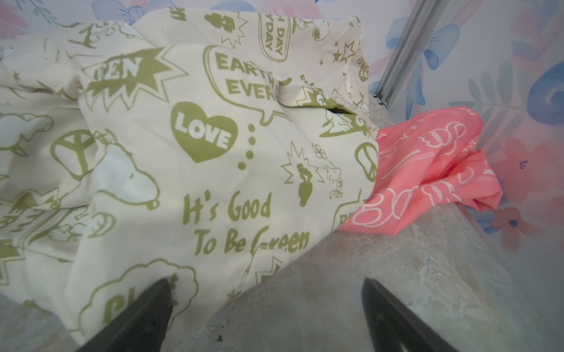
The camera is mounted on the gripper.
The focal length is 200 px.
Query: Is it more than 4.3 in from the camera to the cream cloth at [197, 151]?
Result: no
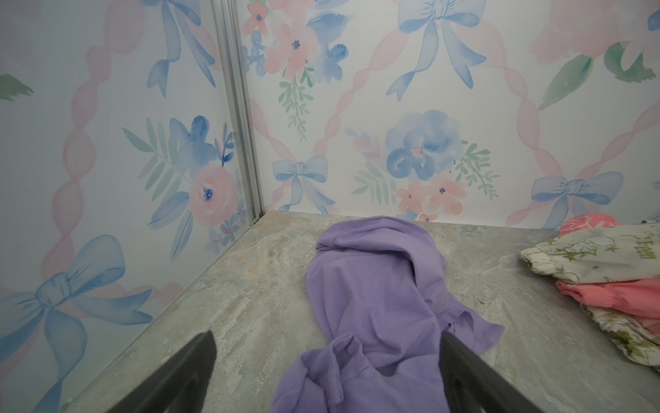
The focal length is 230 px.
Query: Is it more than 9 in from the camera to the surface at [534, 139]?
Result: yes
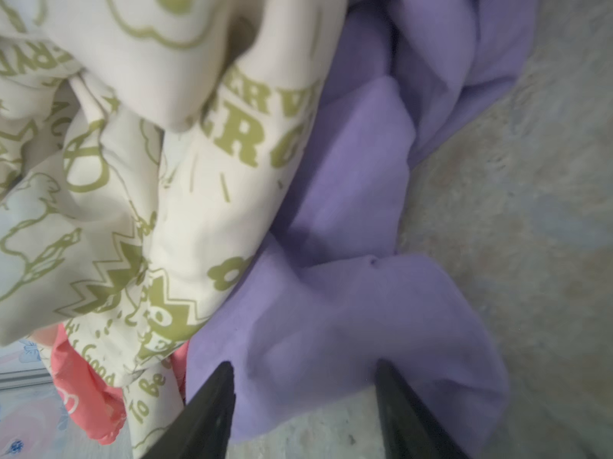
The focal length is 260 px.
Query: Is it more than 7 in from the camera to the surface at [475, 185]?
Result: no
